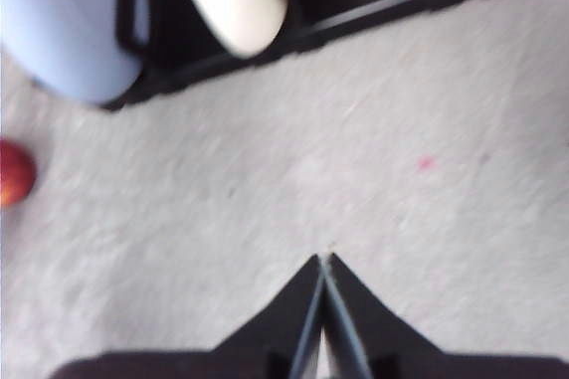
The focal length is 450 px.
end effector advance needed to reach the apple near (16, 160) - 314 mm
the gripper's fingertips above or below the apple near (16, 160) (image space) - below
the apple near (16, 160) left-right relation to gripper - left
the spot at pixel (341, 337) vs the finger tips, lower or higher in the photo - lower
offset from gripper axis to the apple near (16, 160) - 310 mm to the left; 74 mm down
